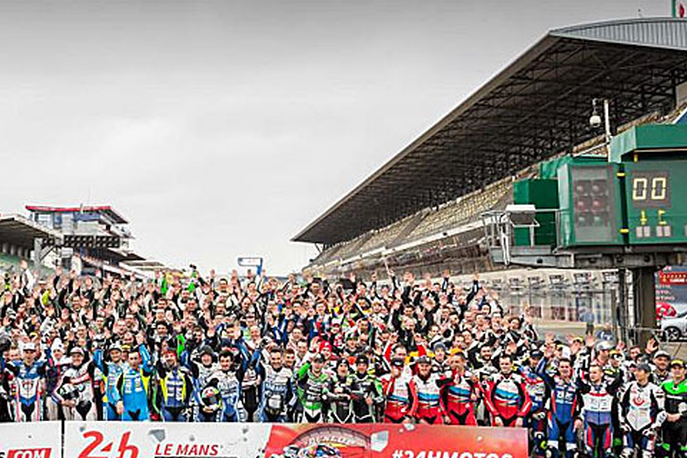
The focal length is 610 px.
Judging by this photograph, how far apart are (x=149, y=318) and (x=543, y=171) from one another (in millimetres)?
7821

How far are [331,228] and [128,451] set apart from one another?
192 feet

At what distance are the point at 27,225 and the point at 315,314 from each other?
27.2m

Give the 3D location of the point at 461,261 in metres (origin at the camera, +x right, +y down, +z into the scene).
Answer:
(4.96, 1.41, 27.06)

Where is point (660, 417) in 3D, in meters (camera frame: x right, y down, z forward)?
(3.50, 2.11, 7.27)

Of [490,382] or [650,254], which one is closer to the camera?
[490,382]

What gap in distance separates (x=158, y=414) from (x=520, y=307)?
1469 centimetres

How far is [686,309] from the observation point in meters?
30.5

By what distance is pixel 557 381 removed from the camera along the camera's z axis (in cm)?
773

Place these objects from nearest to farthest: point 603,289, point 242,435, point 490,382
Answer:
point 242,435 → point 490,382 → point 603,289

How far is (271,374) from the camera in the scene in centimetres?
782

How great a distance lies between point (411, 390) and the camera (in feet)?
25.2

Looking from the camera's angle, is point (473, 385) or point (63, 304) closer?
point (473, 385)

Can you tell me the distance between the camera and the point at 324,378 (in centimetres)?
768

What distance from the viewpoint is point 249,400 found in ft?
25.9

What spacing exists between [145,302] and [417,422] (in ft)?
21.5

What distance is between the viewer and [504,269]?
23.3 m

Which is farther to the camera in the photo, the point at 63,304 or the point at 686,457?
the point at 63,304

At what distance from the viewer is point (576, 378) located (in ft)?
25.3

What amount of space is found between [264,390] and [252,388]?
0.15 meters

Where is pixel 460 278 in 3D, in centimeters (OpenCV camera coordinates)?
(476, 208, 2628)

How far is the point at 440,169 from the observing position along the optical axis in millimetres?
33083

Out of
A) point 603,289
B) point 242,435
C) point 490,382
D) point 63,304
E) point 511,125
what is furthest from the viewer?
point 511,125
